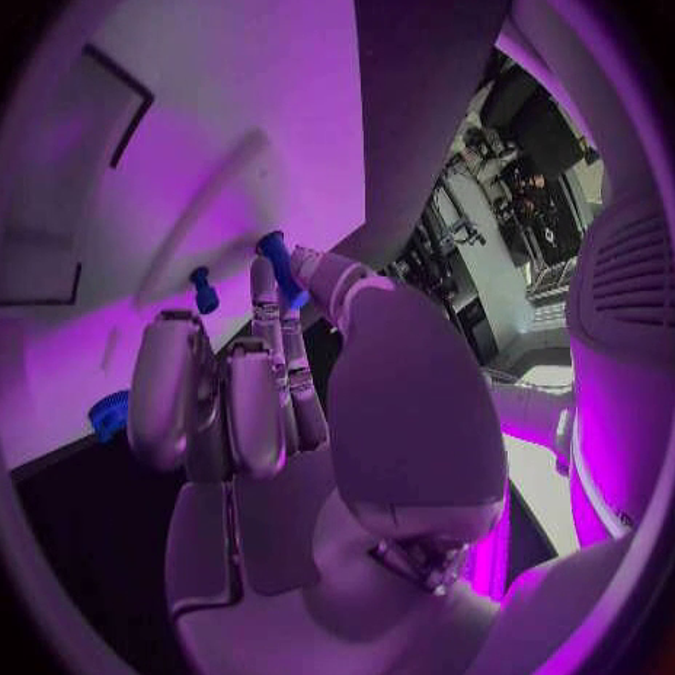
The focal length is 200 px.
Prompt: For this image, determine the depth of the spot at (341, 150). Answer in metres.
Response: 0.096 meters.

Prompt: How far off is the spot at (345, 149) from the spot at (189, 240) in metres?
Response: It's about 0.096 meters.

Prompt: Locate a small blue peg and estimate the distance from the camera (metres). Answer null if you can't see it.
Response: (278, 261), 0.115 meters

